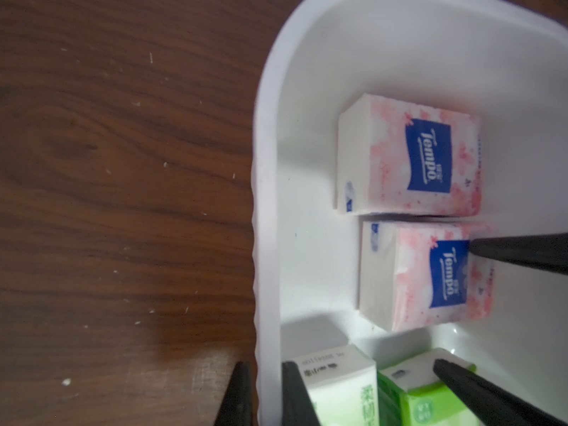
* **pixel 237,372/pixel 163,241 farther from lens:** pixel 163,241
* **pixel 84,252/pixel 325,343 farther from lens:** pixel 325,343
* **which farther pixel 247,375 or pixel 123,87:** pixel 123,87
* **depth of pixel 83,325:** 10.0 cm
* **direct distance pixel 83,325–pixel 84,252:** 3.1 cm
